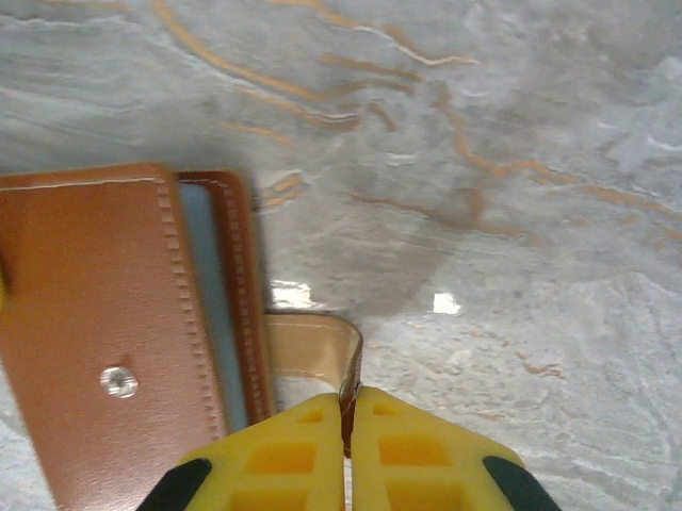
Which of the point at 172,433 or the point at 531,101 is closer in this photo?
the point at 531,101

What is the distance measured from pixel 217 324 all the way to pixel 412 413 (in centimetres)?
5.4

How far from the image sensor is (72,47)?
97 mm

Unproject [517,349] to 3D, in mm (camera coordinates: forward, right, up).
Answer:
(116, 49, -26)

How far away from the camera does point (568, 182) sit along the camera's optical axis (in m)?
0.097

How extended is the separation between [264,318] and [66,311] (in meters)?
0.049

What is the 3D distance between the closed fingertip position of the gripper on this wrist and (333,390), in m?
0.034

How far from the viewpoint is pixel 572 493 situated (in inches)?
5.29

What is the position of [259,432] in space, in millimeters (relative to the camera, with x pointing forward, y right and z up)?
(73, -15, -31)

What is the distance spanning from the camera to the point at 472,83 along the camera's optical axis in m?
0.091

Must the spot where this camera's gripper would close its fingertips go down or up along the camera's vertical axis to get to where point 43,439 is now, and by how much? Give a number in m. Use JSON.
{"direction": "down", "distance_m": 0.019}

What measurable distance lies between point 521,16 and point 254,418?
0.123m

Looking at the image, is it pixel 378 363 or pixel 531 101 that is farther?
pixel 378 363

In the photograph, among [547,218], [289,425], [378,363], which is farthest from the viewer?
[378,363]

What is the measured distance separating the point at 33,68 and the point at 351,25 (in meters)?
0.077

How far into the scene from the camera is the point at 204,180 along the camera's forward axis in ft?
0.331

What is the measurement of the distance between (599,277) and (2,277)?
149mm

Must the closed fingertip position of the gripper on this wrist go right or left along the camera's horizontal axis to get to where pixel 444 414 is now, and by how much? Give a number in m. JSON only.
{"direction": "right", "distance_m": 0.030}

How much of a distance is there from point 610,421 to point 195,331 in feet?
0.396

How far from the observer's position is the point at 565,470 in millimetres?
131

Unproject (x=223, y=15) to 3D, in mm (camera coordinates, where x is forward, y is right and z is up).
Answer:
(91, -26, 53)

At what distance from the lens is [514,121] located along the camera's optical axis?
0.307 ft

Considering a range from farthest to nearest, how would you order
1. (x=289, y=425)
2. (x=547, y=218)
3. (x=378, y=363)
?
1. (x=378, y=363)
2. (x=547, y=218)
3. (x=289, y=425)

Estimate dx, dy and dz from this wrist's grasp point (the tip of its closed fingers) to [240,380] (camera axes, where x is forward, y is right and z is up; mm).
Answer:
(23, -30, 0)

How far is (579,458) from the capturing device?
129 millimetres

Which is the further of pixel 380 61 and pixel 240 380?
pixel 240 380

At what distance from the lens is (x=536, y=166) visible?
0.097 meters
